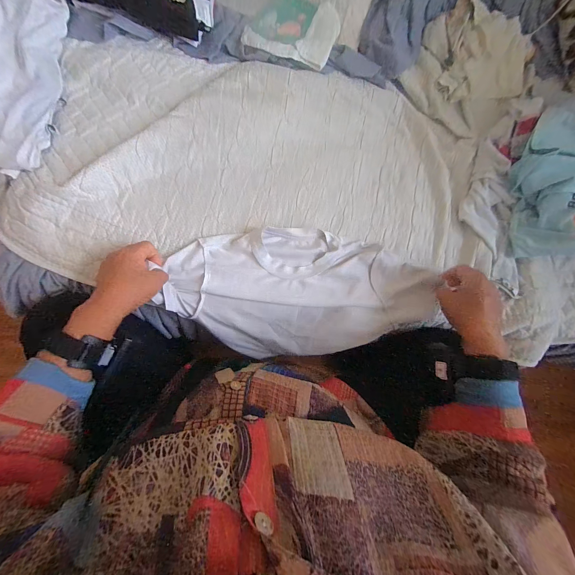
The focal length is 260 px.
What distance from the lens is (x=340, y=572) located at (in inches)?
6.35

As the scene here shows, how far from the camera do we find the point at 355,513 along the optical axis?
0.643 ft

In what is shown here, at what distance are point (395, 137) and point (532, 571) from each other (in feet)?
1.983

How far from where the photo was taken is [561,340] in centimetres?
47.0

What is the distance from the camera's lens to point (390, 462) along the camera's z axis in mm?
239

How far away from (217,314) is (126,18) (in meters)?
0.549

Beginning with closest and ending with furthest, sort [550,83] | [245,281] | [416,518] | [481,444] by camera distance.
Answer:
[416,518], [481,444], [245,281], [550,83]

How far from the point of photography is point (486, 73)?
552 mm

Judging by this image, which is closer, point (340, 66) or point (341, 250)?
point (341, 250)

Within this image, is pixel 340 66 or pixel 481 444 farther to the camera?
pixel 340 66

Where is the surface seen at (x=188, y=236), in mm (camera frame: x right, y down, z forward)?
(-163, -84, 424)

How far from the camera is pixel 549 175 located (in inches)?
16.98

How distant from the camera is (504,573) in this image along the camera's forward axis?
0.561 ft

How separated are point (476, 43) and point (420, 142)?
0.269 metres

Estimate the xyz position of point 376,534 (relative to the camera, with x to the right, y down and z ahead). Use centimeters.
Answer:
(6.5, 18.1, 18.8)

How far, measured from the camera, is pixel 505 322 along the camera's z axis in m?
0.456

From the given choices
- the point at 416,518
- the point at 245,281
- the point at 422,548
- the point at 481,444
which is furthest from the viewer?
the point at 245,281

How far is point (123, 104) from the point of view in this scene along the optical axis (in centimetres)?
45.2

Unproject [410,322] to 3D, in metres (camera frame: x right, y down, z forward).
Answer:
(0.207, 0.058, 0.434)

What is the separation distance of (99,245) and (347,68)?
1.784 feet

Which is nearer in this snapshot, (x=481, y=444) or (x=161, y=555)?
(x=161, y=555)

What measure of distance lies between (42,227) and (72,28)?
360 millimetres

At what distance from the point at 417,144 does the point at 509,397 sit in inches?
18.28
